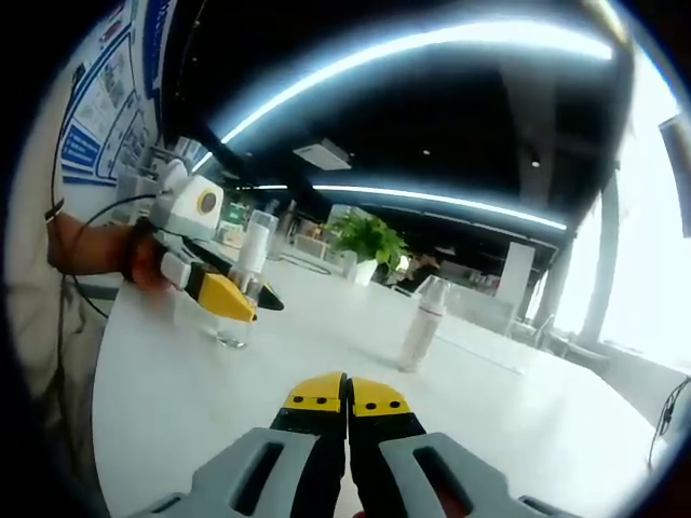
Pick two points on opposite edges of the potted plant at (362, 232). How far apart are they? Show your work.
True size: about 25.4 cm
Endpoints: (352, 214), (380, 263)
Size in pixels = sqrt((380 - 352)^2 + (263 - 214)^2) = 56 px
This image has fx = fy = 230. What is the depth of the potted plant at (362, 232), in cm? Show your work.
Depth = focal length * true size / size in pixels = 230 * 25.4 / 56 = 104.3 cm
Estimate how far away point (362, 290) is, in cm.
87.9
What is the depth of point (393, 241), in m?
1.000
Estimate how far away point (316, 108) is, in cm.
274.5
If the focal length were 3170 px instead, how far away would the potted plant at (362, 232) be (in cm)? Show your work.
Depth = focal length * true size / size in pixels = 3170 * 25.4 / 56 = 1437.8 cm
